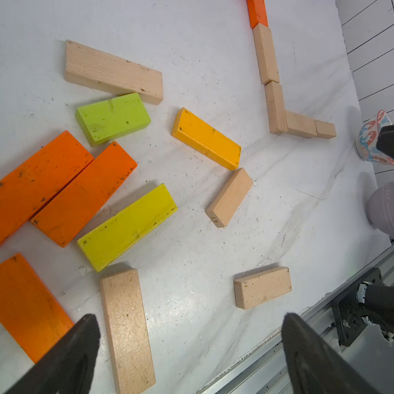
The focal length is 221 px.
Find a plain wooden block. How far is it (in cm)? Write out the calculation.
Position in the image: (127, 327)
Opposite edges: (106, 332), (147, 326)
Apparent size = sqrt((147 - 106)^2 + (332 - 326)^2) = 41 px
Real size: about 3.2 cm
Depth = focal length * real size / apparent size = 221 * 3.2 / 41 = 17.2 cm
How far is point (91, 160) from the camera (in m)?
0.181
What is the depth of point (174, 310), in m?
0.217
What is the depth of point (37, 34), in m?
0.185
